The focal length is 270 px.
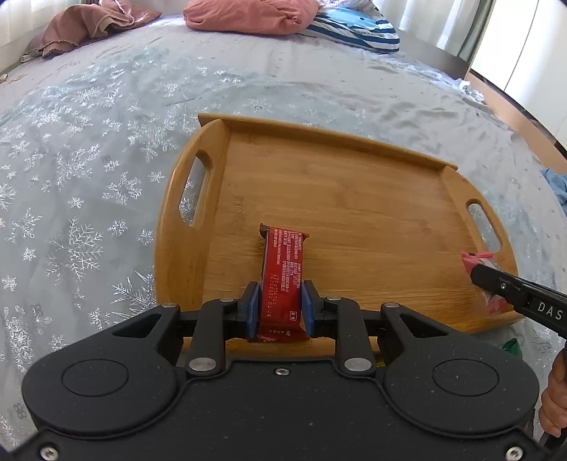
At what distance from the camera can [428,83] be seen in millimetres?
798

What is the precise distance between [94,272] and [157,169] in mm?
118

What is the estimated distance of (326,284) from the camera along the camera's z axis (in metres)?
0.19

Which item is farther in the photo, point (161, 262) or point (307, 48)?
point (307, 48)

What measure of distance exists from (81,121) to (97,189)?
173 millimetres

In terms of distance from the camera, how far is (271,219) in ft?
0.73

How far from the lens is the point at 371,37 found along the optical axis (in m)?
0.92

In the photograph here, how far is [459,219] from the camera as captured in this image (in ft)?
0.92

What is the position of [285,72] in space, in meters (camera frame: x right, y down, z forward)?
(0.007, -0.326, 0.506)

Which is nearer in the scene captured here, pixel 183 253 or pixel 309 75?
pixel 183 253

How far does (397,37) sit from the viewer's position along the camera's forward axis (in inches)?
36.12

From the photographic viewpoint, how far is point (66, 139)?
24.3 centimetres

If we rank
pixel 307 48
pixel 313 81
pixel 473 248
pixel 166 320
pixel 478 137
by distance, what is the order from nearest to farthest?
pixel 166 320 → pixel 473 248 → pixel 313 81 → pixel 478 137 → pixel 307 48

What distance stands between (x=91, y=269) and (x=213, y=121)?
196 millimetres

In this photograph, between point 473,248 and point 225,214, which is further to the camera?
point 473,248

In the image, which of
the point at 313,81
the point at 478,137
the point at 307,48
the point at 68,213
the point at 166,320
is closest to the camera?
the point at 166,320

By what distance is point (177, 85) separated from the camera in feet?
1.22

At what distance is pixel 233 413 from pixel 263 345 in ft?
0.31

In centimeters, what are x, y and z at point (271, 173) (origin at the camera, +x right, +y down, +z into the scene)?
(-1.1, -4.9, 25.9)

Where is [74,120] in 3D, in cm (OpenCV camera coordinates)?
(-30.1, -14.9, 27.2)

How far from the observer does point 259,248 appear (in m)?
0.20

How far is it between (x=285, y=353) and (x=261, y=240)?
0.10 m

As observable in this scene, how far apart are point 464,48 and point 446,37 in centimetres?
14.9
